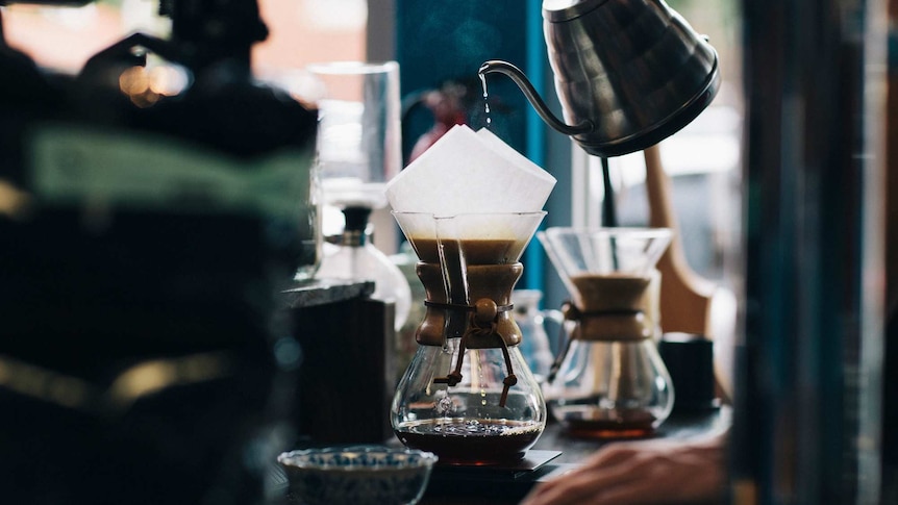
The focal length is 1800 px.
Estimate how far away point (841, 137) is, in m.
0.86
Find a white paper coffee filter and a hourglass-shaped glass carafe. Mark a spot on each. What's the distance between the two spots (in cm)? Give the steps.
White paper coffee filter: pixel (470, 177), depth ≈ 155.7 cm
Hourglass-shaped glass carafe: pixel (468, 343), depth ≈ 156.0 cm
Offset across the image ≈ 14.3 cm
Depth offset = 156.0 − 155.7 = 0.3 cm
Total distance = √(offset across the image² + depth offset²) = √(14.3² + 0.3²) = 14.3 cm
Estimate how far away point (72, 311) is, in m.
1.09
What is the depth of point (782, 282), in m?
0.86
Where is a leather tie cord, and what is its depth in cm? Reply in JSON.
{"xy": [479, 329], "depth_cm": 155.2}
